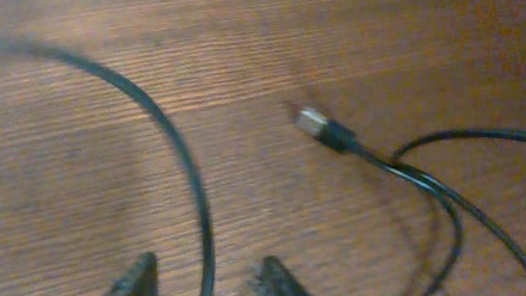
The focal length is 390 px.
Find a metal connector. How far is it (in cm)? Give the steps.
Location: (309, 121)
Edges: (298, 115), (323, 127)
Size in pixels = sqrt((323 - 298)**2 + (127 - 115)**2) = 28 px
Real size ~ 1.5 cm
Depth = focal length * real size / size in pixels = 390 * 1.5 / 28 = 20.9 cm
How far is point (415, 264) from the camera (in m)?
0.183
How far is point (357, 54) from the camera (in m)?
0.233
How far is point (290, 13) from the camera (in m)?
0.239
